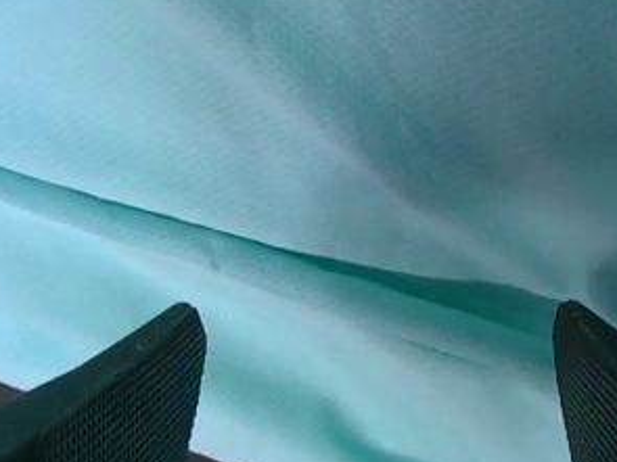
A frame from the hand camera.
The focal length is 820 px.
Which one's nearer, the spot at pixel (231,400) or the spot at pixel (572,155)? The spot at pixel (572,155) is closer.
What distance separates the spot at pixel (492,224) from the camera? Approximately 15.3 centimetres.
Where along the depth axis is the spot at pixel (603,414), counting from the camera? It's 10.9 centimetres away.
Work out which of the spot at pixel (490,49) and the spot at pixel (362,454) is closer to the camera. The closer one is the spot at pixel (490,49).
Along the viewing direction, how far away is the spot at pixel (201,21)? Estimated at 14.6 centimetres.
